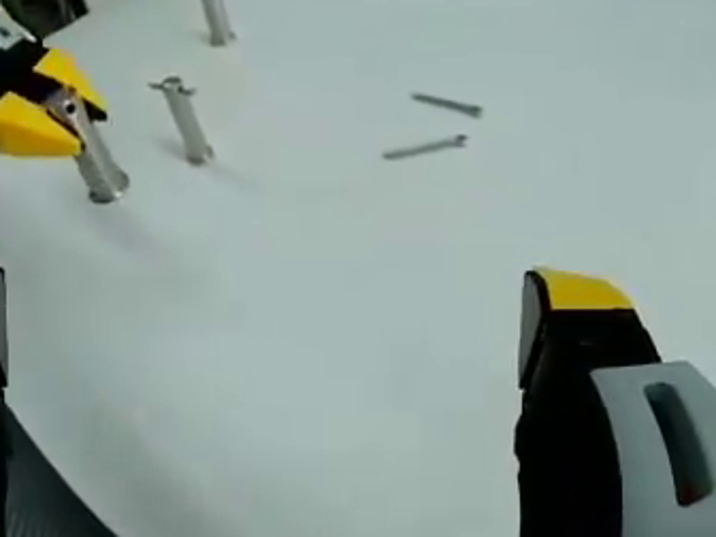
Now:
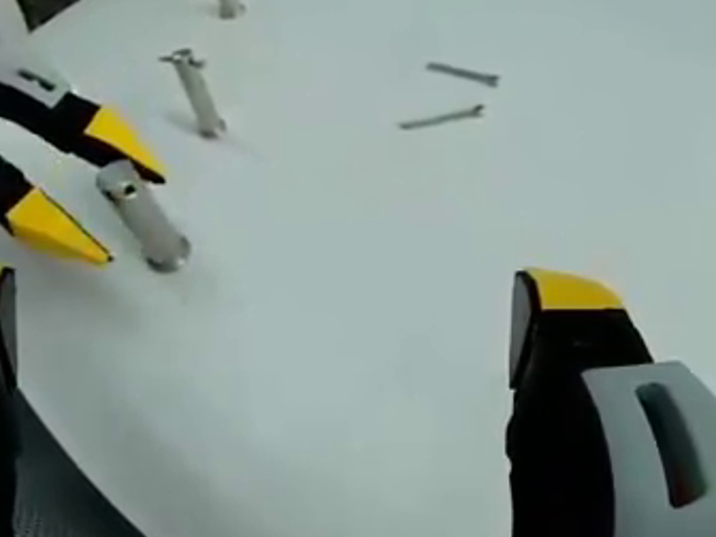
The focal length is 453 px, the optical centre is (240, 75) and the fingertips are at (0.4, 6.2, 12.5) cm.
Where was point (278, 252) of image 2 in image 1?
[264, 275]
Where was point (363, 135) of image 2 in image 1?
[349, 163]
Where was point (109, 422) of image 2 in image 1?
[96, 434]
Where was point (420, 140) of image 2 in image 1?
[405, 168]
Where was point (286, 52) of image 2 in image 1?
[274, 80]
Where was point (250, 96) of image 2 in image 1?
[239, 123]
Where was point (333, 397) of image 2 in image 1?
[317, 413]
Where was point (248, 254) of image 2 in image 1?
[235, 277]
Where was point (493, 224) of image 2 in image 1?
[474, 249]
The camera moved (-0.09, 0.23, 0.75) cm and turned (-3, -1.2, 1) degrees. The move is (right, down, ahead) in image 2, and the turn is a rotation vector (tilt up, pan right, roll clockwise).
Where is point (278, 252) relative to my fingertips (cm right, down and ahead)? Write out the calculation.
Match in image 1: (264, 275)
Lens distortion: too large to triangulate
Depth by eye ≈ 21.0 cm
Right of the camera ≈ 1.8 cm
Down from the camera ≈ 8.7 cm
From the fingertips = (right, down, depth) - fingertips = (1.8, 8.7, 21.0) - (0.4, 6.2, 12.5) = (1.4, 2.5, 8.5) cm
Would the fingertips close on that exact spot? no
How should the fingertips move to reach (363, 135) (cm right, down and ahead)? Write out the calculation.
Match in image 1: (349, 163)
Lens distortion: small
With the camera's turn undone = (349, 163) rotated by (3, 1.2, -1) degrees = (359, 137)
Parallax in x = 359 - 363 = -4 px, too small to triangulate
Depth by eye ≈ 26.1 cm
Right of the camera ≈ 7.3 cm
Down from the camera ≈ 3.5 cm
From the fingertips = (right, down, depth) - fingertips = (7.3, 3.5, 26.1) - (0.4, 6.2, 12.5) = (6.9, -2.7, 13.6) cm
Would the fingertips close on that exact spot? no
